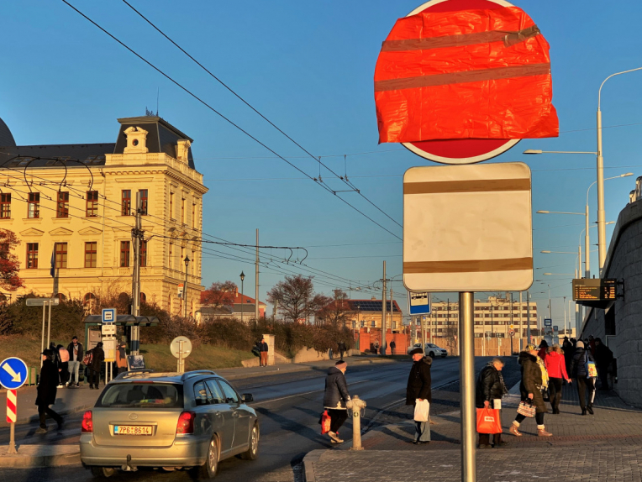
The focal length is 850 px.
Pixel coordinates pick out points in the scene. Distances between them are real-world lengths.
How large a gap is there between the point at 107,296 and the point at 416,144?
198 ft

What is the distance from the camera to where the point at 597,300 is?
26.4 m

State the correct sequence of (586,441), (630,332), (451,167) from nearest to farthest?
(451,167) → (586,441) → (630,332)

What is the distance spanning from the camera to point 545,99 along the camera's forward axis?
3204mm

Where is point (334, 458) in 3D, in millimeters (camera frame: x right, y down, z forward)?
(225, 3554, 13983)

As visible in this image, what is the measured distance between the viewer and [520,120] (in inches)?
126

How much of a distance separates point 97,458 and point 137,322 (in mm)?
24628

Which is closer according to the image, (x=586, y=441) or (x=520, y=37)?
(x=520, y=37)

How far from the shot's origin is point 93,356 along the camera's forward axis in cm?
3208

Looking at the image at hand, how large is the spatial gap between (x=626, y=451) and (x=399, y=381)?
1003 inches

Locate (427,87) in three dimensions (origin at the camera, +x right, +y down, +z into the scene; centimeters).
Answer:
(41, -59, 330)

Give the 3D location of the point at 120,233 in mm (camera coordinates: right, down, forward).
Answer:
(-17187, -613, 72694)

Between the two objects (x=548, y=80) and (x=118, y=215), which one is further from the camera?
(x=118, y=215)

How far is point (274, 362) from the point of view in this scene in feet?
199

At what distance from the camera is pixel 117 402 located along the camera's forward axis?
12731 millimetres

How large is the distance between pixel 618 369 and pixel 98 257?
5486 cm

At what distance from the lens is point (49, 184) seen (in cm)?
7374

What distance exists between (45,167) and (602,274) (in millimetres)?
53498

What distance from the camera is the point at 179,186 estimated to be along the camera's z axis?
75638 mm

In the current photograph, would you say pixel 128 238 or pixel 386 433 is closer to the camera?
pixel 386 433

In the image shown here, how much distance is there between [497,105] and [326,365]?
58.4 meters

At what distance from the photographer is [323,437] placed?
18.3m

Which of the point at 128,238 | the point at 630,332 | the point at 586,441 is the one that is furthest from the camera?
the point at 128,238
